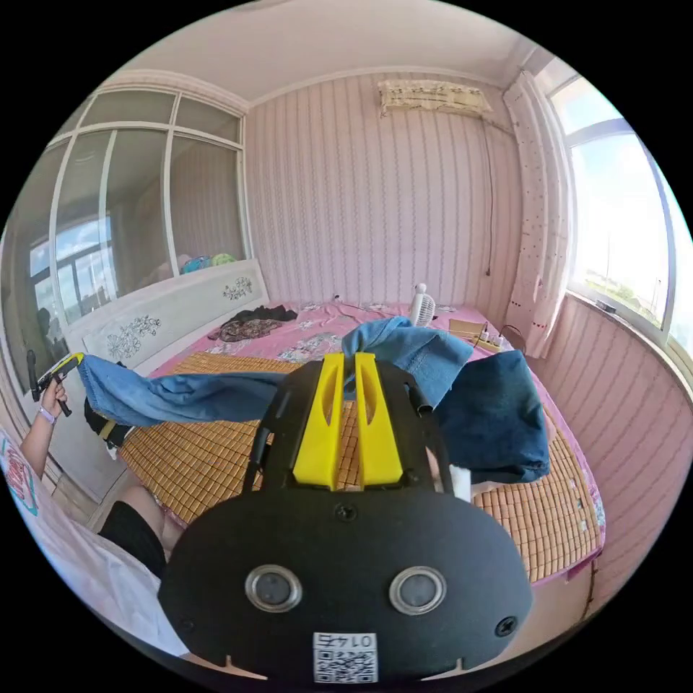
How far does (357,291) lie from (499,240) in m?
1.43

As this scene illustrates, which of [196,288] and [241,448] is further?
[196,288]

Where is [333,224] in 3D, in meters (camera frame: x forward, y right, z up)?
(1.604, -0.100, 1.145)

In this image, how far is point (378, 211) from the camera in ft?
4.85

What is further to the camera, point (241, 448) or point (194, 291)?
point (194, 291)

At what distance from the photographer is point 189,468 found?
0.47m

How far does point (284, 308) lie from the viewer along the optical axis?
1.75 meters

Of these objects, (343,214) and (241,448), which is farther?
(343,214)

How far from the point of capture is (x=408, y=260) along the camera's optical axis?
1.66 meters

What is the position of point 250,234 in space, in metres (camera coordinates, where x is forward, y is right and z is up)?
(1.729, -0.969, 1.210)

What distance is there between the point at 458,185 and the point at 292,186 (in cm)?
145.7

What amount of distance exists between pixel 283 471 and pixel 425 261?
6.335 ft

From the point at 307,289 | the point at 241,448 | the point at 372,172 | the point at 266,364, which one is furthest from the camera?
the point at 307,289

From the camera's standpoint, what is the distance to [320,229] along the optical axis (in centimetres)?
164.0

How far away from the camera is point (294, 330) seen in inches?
55.44

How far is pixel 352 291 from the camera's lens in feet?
6.28

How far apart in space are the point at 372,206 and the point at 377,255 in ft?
1.44

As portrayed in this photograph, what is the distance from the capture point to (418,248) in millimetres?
1580

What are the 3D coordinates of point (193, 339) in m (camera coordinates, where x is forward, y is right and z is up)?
(1.274, -1.145, 0.101)

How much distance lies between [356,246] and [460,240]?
945 millimetres

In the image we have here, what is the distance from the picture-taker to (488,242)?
1361 mm

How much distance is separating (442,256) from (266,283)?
1.77m

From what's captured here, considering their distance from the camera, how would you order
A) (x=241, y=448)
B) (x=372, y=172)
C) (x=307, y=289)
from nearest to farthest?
1. (x=241, y=448)
2. (x=372, y=172)
3. (x=307, y=289)
